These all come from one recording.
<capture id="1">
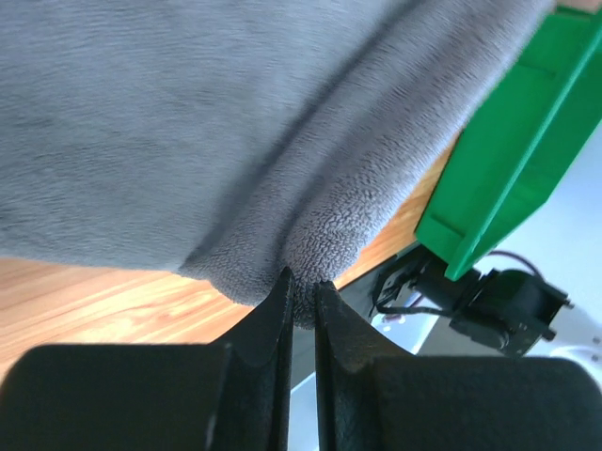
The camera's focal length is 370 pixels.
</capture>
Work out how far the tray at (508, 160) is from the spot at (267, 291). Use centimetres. Between the tray at (508, 160) and the spot at (267, 291), the distance is 24.7 centimeters.
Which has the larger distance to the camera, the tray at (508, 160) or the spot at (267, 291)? From the camera's viewpoint, the farther of the tray at (508, 160) and the spot at (267, 291) is the tray at (508, 160).
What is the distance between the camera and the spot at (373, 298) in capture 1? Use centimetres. The z-distance from the camera to the spot at (373, 298) in capture 1 is 40.3 centimeters.
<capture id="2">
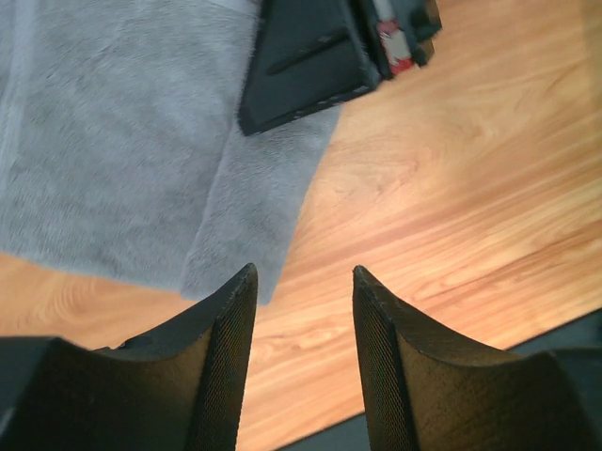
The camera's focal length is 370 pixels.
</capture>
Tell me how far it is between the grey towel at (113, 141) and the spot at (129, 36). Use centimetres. The distance from the grey towel at (113, 141) to the spot at (129, 36) is 5.6 centimeters.
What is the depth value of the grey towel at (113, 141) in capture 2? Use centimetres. The range from the camera to the grey towel at (113, 141) in capture 2 is 19.7 centimeters.
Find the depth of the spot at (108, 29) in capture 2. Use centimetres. The spot at (108, 29) in capture 2 lies at roughly 18.9 centimeters from the camera.
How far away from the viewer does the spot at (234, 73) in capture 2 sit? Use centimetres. The camera is separated from the spot at (234, 73) in capture 2 by 20.3 centimeters.
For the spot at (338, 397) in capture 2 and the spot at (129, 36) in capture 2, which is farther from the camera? Comparing the spot at (338, 397) in capture 2 with the spot at (129, 36) in capture 2, the object at greater depth is the spot at (338, 397) in capture 2.
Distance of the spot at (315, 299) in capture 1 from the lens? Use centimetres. The spot at (315, 299) in capture 1 is at a depth of 11.1 centimeters.
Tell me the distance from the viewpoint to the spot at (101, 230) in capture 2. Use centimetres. From the lens, the spot at (101, 230) in capture 2 is about 20.7 centimeters away.
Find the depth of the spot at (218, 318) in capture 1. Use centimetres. Seen from the camera, the spot at (218, 318) in capture 1 lies at a depth of 21.8 centimeters.
